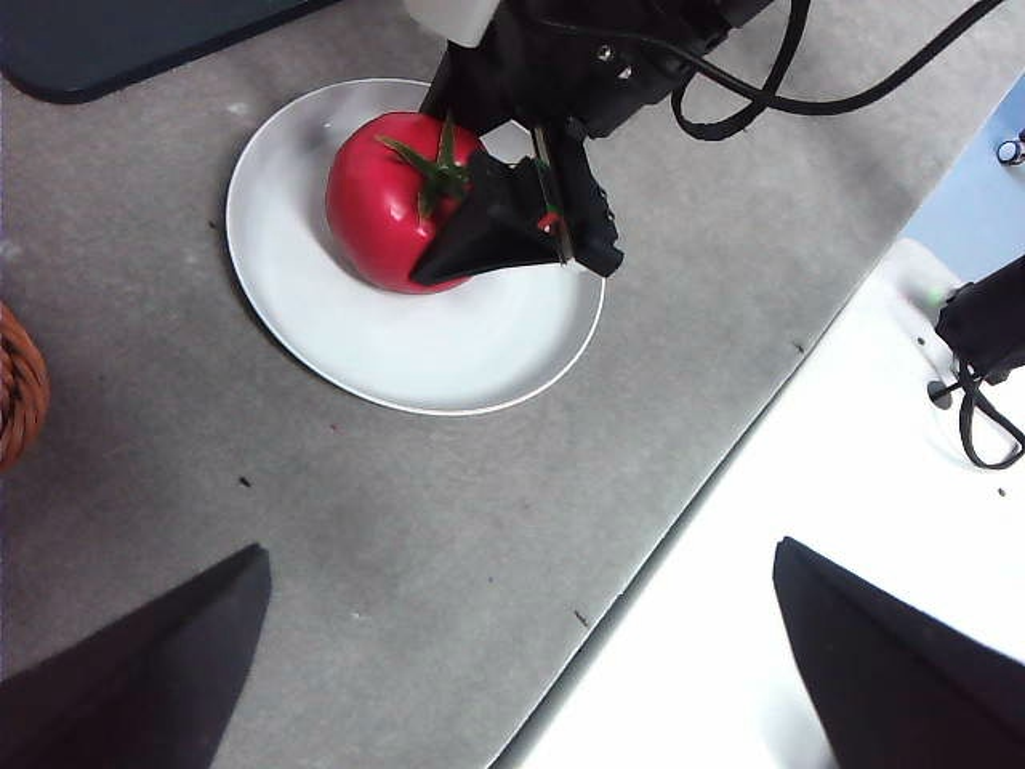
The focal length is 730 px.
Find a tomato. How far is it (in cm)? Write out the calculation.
Position in the image: (389, 201)
Edge pixels: (389, 289), (410, 112)
Size in pixels = √((410 - 389)² + (289 - 112)²) = 178 px
Physical size ≈ 7.7 cm
Distance from the camera = focal length · physical size / size in pixels = 730 · 7.7 / 178 = 31.6 cm
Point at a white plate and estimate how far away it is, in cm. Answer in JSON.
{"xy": [474, 348], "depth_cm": 35.8}
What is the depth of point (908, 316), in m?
0.49
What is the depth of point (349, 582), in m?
0.30
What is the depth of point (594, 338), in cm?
39.1
